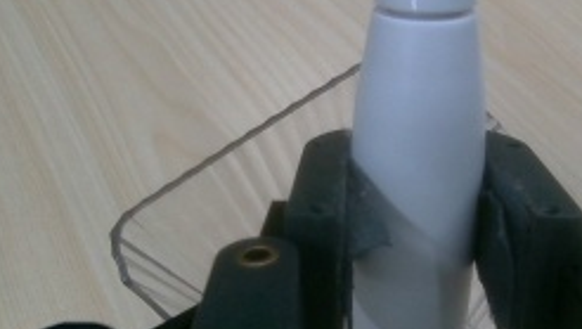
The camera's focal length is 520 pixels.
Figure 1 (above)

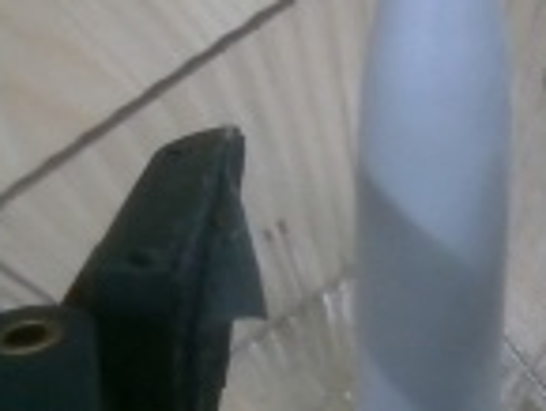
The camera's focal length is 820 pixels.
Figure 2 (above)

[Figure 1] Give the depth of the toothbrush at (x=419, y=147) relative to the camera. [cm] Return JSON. {"answer_cm": 8.1}
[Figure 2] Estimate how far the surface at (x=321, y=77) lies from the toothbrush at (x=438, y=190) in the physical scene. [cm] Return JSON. {"answer_cm": 4.1}
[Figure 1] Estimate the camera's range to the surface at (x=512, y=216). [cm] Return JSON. {"answer_cm": 7.6}
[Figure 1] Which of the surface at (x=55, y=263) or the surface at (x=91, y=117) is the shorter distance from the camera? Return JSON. {"answer": "surface at (x=55, y=263)"}
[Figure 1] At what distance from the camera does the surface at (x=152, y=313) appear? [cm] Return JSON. {"answer_cm": 23.0}
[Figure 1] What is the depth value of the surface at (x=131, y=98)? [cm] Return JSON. {"answer_cm": 28.9}
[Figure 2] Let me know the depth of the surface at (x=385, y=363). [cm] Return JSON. {"answer_cm": 10.7}
